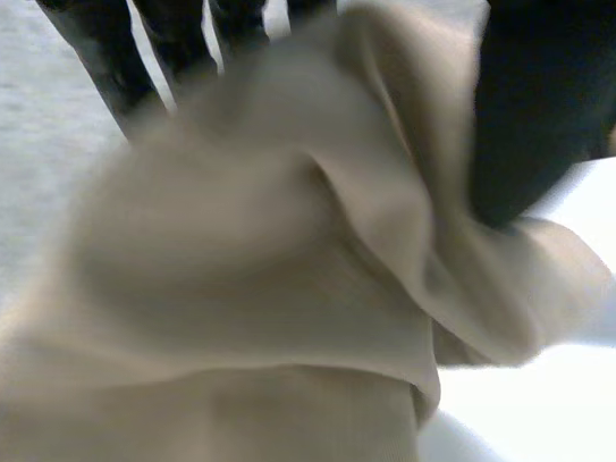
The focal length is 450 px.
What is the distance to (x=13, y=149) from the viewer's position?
56.3 cm

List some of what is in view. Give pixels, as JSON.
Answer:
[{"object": "shorts", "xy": [287, 286]}]

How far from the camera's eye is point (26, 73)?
57.4 centimetres

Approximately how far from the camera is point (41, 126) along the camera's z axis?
58.2cm

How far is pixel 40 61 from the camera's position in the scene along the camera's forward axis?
584 mm

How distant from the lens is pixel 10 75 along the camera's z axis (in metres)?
0.563

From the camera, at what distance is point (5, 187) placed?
557 mm

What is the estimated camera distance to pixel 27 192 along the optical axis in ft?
1.875
